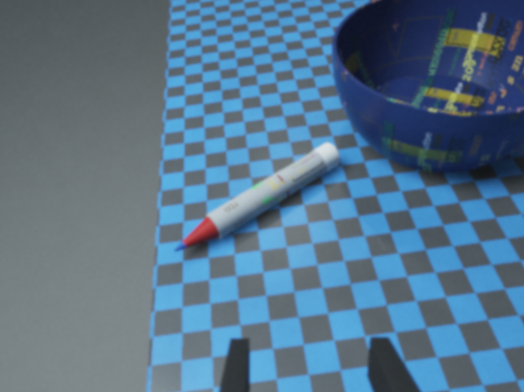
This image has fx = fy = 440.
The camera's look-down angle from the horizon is 47°.
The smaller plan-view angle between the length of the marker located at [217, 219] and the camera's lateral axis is 37°.
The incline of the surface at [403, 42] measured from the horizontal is 68°.
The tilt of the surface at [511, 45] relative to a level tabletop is 73°.
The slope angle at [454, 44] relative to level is 67°.
